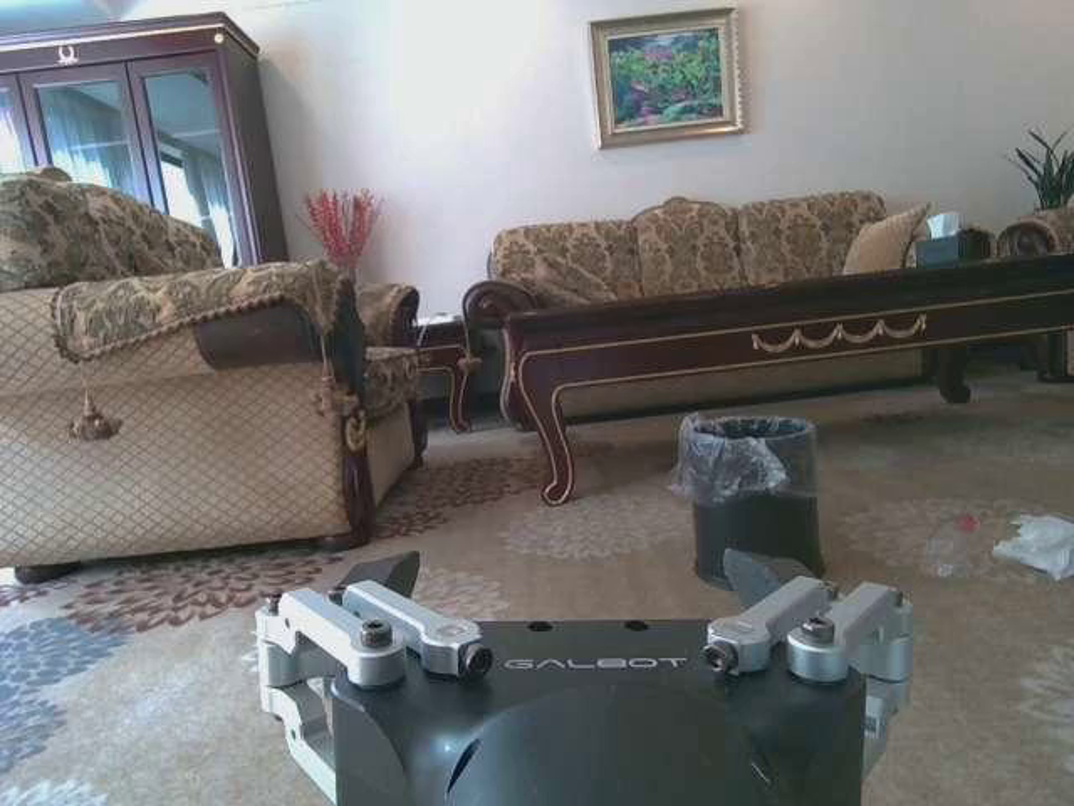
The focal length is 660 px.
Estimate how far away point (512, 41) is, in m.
3.511
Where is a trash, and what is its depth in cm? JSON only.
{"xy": [1042, 544], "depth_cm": 103.0}
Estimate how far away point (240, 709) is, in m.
0.924
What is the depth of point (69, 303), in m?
1.332
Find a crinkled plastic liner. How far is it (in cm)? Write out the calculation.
Location: (732, 457)
Edges: (678, 459), (813, 459)
Span in pixels = 813 - 678 = 135 px
Physical span: about 22.1 cm
Depth = focal length * physical span / span in pixels = 660 * 22.1 / 135 = 108.0 cm
